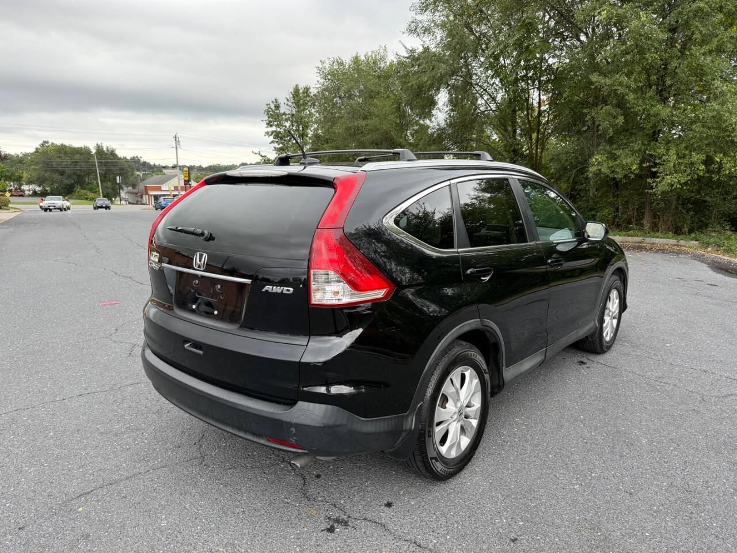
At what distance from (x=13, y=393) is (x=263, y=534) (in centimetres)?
263

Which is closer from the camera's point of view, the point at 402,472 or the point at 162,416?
the point at 402,472

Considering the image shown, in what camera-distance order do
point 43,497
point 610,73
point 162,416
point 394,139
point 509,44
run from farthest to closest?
1. point 394,139
2. point 509,44
3. point 610,73
4. point 162,416
5. point 43,497

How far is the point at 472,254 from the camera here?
8.61ft

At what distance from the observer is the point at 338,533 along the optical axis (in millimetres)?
2176

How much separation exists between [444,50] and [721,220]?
39.8ft

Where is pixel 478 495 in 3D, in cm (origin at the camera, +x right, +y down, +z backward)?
(59, 118, -245)

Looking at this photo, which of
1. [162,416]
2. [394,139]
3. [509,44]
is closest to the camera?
[162,416]

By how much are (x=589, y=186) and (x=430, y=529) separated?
1821 centimetres

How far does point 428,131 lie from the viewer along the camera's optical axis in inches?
882

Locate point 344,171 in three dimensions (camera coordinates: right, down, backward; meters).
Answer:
(-0.12, -0.54, -2.34)

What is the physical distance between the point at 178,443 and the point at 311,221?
69.9 inches

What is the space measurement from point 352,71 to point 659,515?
32.6m

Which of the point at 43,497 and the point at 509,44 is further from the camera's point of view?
the point at 509,44

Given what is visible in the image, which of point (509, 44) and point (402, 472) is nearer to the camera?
point (402, 472)

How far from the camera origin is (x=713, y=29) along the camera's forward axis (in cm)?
1144

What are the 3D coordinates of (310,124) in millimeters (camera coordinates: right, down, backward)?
(-4906, -12862, -38656)

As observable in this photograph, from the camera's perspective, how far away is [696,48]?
11.4 meters

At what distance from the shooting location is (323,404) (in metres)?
2.03

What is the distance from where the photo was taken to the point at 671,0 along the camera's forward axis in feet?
39.0

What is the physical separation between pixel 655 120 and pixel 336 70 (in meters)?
24.1

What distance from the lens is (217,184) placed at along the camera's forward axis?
279 cm

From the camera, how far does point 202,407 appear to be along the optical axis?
233 cm
